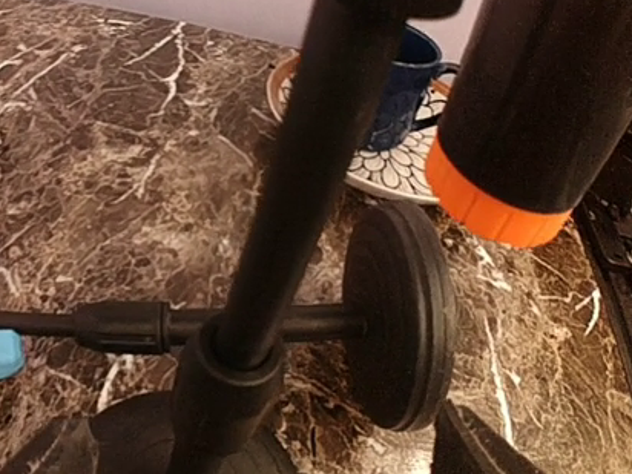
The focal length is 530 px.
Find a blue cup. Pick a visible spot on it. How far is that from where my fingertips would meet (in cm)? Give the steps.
Where the fingertips would meet: pixel (263, 442), depth ≈ 9.2 cm
Blue cup: pixel (408, 77), depth ≈ 36.6 cm
Ahead = object depth - fingertip depth = 36.6 - 9.2 = 27.4 cm
Right of the fingertips ≈ 11.2 cm
Down from the fingertips ≈ -11.6 cm
Total distance = sqrt(ahead^2 + right^2 + down^2) = sqrt(27.4^2 + 11.2^2 + (-11.6)^2) = 31.8 cm
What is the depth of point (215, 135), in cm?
41.3
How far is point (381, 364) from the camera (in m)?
0.208
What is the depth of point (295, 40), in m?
0.635
